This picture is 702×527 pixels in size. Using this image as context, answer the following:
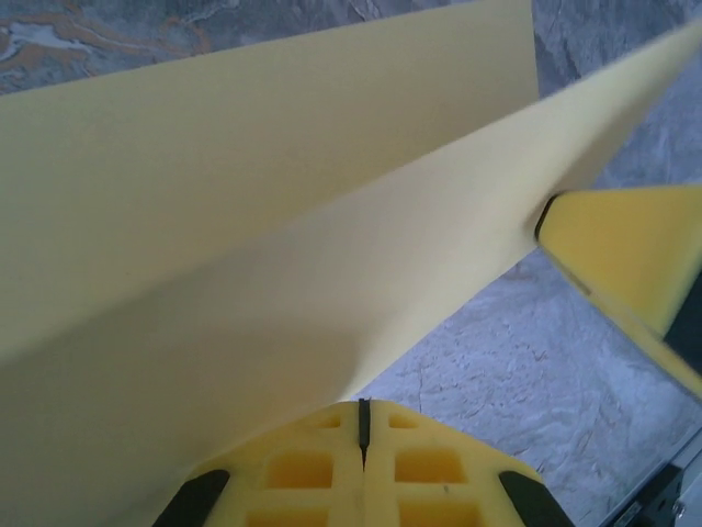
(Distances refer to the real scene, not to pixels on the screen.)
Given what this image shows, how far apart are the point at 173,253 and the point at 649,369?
324mm

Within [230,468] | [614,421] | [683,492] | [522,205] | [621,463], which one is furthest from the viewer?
[683,492]

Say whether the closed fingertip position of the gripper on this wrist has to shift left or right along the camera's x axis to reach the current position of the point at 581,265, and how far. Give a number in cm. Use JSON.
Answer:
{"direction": "right", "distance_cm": 5.4}

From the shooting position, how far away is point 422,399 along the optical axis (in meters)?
0.155

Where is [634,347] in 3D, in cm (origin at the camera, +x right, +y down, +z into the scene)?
(17.5, 5.2, 26.9)

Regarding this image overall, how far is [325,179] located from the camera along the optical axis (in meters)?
0.107

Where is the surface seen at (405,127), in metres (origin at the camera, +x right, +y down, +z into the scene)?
(0.014, -0.038, 0.121)

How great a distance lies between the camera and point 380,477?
0.062 m

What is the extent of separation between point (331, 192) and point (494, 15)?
0.293 feet

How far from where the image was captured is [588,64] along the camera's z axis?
181 mm

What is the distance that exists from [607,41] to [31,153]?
217 mm

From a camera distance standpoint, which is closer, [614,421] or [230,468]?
[230,468]

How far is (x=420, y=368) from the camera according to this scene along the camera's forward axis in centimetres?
15.1

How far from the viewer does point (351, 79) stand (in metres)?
0.111

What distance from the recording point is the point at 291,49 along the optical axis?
101 millimetres

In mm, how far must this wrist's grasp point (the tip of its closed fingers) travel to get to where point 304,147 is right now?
66

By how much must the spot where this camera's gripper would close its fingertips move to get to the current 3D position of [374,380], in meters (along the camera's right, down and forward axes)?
(0.005, 0.002, 0.046)

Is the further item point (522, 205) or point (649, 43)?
point (649, 43)

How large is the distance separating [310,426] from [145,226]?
50 mm

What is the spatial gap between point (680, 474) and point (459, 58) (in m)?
0.418

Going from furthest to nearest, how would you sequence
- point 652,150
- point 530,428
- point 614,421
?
point 614,421, point 652,150, point 530,428

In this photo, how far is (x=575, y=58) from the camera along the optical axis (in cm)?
17.5

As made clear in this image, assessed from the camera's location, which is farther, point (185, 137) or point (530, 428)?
point (530, 428)

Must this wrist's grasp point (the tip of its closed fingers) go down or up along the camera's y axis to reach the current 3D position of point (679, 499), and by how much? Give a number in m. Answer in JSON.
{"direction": "down", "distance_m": 0.166}

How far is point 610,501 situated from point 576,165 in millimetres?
279

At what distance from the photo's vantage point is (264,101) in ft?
0.320

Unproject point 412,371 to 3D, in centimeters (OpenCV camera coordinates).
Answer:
(2.0, 3.7, 14.9)
